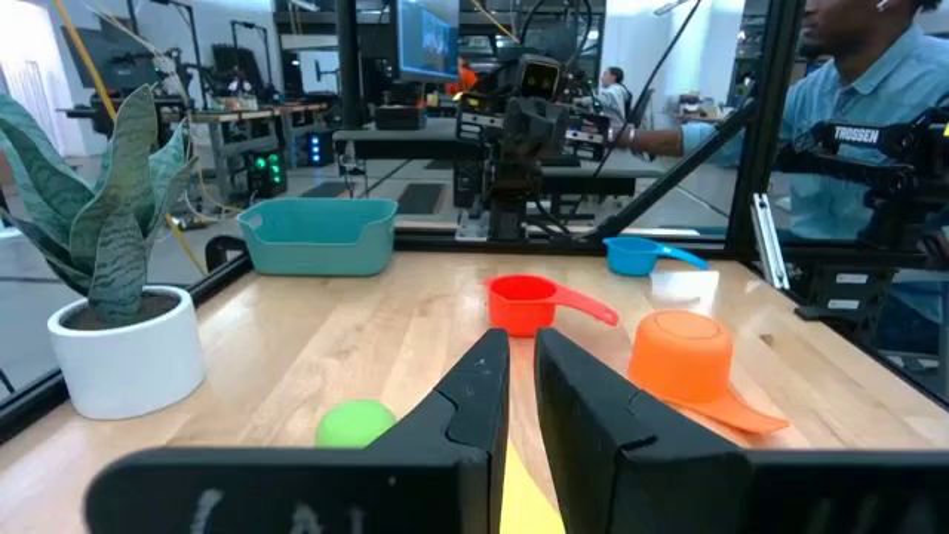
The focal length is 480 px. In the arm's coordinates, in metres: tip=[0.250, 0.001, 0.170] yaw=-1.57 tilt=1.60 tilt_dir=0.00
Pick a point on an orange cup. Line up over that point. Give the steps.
Orange cup: pixel (679, 364)
Going straight down, the gripper lands: below the image
Offset right in the image ~ 0.145 m
Offset up in the image ~ 0.232 m
Image right, in the arm's axes = (cos(yaw), sin(yaw)) = (cos(-1.57), sin(-1.57)) = (0.001, -1.000)
Image up, in the arm's axes = (-sin(yaw), cos(yaw)) = (1.000, 0.001)
Move = offset right * image right + offset up * image up = 0.145 * (0.001, -1.000) + 0.232 * (1.000, 0.001) = (0.232, -0.145) m
New position = tip + move = (0.250, 0.001) + (0.232, -0.145) = (0.482, -0.144) m
Length of the move = sqrt(0.232**2 + (-0.145)**2) = 0.274 m
Lined up to begin with (within 0.02 m)? 0.274 >= 0.02, so no
